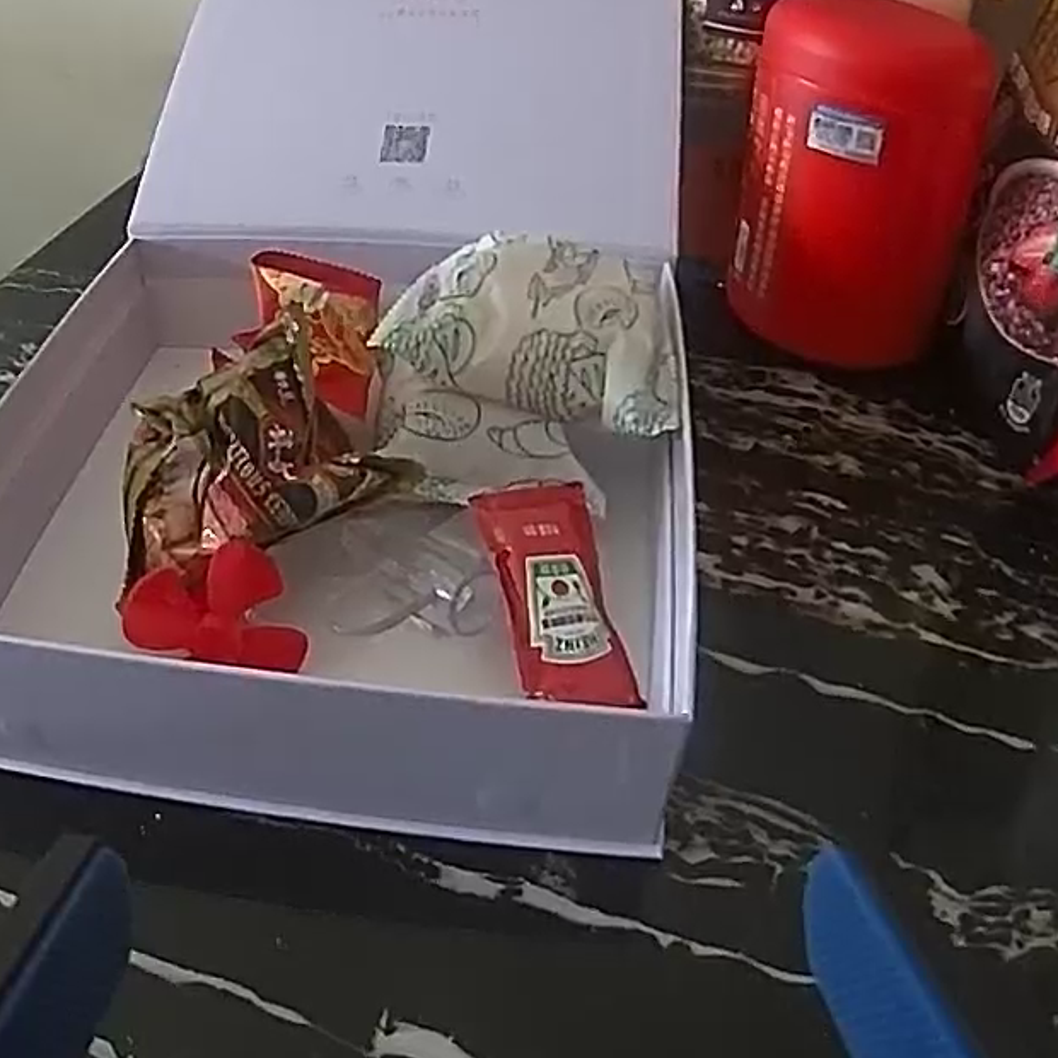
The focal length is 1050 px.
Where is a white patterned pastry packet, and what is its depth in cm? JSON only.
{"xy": [538, 326], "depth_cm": 32.4}
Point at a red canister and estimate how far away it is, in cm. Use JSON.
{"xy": [869, 96], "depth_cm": 35.5}
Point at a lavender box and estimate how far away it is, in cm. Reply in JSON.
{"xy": [434, 34], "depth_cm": 42.1}
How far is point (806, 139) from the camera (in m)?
0.381
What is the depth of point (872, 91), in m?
0.353
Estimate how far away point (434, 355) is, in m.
0.337
